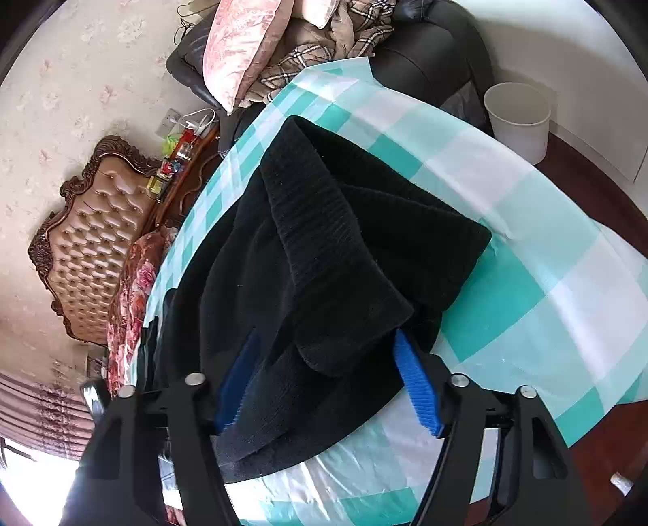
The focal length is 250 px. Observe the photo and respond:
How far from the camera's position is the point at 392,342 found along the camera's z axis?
120 mm

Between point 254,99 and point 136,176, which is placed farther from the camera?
point 136,176

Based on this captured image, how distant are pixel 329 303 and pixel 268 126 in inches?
14.15

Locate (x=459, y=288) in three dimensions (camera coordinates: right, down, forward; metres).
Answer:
(0.066, 0.009, 0.111)

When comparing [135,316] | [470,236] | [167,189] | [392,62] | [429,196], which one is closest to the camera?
[470,236]

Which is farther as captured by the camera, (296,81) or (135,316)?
(135,316)

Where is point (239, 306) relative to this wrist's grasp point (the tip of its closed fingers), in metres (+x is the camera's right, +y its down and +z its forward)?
(-0.073, -0.006, 0.070)

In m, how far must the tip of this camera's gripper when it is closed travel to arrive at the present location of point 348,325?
0.021

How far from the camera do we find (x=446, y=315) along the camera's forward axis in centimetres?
11.9

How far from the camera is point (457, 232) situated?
11.1 centimetres

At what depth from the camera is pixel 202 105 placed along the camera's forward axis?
997mm

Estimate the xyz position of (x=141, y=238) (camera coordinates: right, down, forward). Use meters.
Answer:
(-1.082, -0.181, 1.172)

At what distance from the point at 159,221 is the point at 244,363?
1215mm

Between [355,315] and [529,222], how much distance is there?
0.348 ft

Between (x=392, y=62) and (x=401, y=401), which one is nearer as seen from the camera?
(x=401, y=401)

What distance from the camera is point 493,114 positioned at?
0.506 metres

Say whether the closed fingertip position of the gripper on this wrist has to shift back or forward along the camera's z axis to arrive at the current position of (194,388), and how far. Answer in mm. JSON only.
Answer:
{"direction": "back", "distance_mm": 61}

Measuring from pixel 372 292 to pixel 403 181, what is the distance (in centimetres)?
8.1

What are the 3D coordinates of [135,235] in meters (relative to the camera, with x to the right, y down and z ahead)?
(-1.275, -0.230, 1.301)

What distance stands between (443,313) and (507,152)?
111 mm

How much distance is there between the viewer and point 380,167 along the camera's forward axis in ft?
0.513

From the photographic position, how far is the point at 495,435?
79 millimetres

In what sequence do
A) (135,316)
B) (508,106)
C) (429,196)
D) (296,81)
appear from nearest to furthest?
1. (429,196)
2. (296,81)
3. (508,106)
4. (135,316)

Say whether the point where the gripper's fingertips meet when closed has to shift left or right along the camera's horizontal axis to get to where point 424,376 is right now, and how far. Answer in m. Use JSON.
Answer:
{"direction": "right", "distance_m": 0.034}

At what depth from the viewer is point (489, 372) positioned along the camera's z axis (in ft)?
0.311

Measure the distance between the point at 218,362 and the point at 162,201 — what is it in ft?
4.202

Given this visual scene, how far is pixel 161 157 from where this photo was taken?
3.728ft
